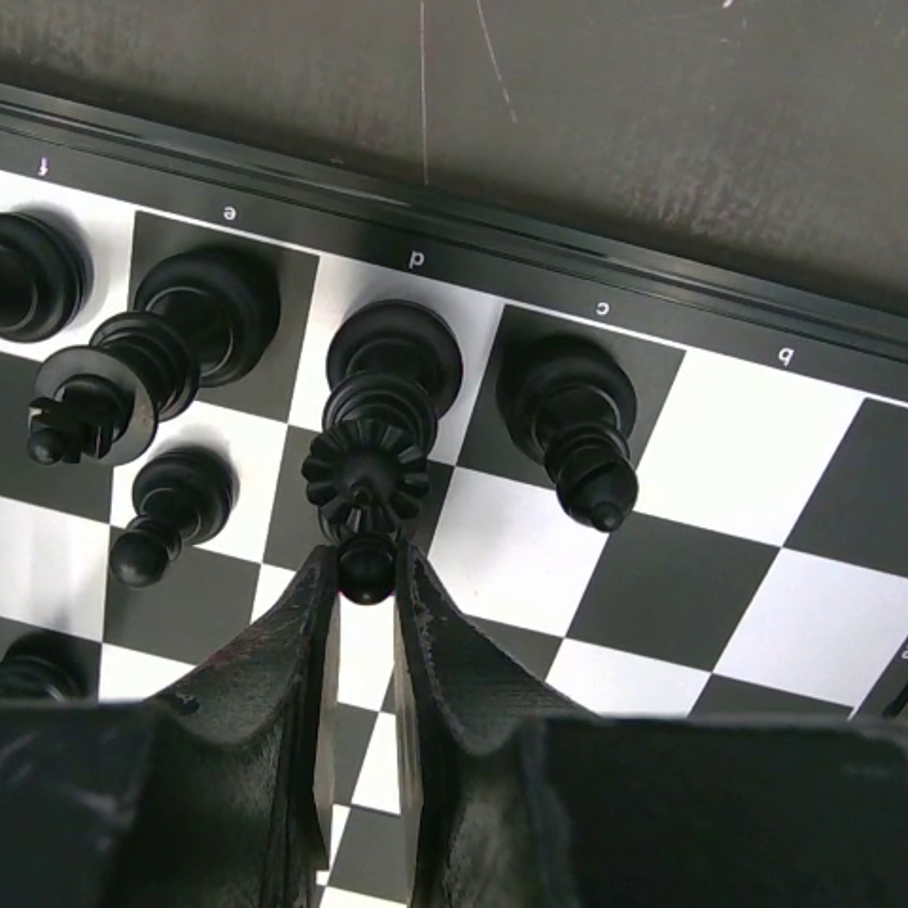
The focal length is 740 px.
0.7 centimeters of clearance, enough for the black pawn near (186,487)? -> No
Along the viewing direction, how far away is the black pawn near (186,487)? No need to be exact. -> Roughly 15 centimeters
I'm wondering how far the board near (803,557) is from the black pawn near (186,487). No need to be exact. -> Roughly 13 centimeters
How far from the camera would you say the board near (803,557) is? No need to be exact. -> Roughly 16 centimeters
